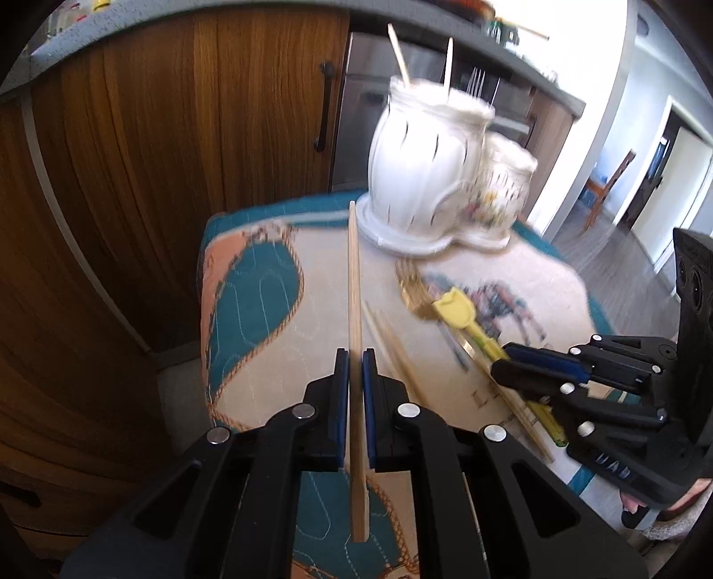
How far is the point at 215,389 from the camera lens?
15.6 centimetres

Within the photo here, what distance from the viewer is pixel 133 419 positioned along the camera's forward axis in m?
0.33

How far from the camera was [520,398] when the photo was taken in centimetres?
17.6

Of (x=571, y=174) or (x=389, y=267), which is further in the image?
(x=571, y=174)

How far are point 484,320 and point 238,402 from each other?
0.21 metres

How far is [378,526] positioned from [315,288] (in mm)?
178

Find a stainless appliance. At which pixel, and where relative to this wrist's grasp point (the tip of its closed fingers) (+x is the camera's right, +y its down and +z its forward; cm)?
(369,89), offset (2.7, -36.2, 22.4)

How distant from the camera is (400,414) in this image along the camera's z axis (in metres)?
0.08

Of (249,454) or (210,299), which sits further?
(210,299)

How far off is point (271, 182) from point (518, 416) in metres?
0.45

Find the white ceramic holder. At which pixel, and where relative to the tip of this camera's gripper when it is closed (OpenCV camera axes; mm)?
(424, 164), offset (50, -124, 43)

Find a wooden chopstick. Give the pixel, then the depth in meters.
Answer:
(355, 276), 0.159 meters

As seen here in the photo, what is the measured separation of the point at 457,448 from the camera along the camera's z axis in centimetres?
6.4

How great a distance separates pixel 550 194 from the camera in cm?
92.1

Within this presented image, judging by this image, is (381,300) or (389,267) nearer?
(381,300)

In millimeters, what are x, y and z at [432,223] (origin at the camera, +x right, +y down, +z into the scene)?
(66, -57, 216)

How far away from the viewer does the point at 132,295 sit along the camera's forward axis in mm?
395

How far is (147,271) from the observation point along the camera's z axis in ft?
1.27

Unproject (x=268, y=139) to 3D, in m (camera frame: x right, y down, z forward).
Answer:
(-0.126, -0.227, 0.348)

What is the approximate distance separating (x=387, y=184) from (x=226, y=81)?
0.27m
